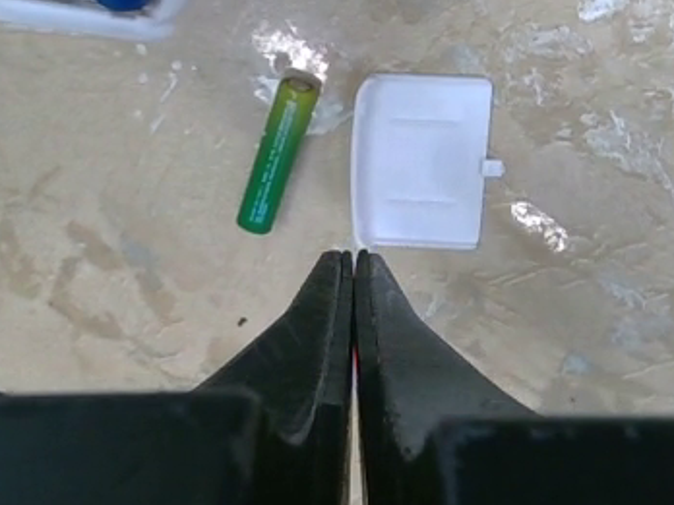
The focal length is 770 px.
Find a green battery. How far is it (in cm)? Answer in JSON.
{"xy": [297, 97], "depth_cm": 19.6}
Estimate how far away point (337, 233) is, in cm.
21.7
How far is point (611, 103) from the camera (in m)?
0.20
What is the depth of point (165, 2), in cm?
11.3
